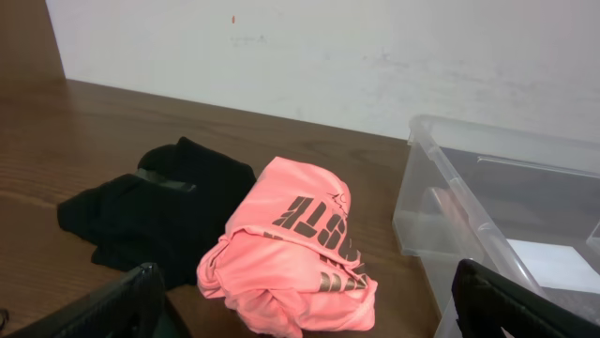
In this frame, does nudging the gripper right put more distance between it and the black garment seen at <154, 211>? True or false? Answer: true
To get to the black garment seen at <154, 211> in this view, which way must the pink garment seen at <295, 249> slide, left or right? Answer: left
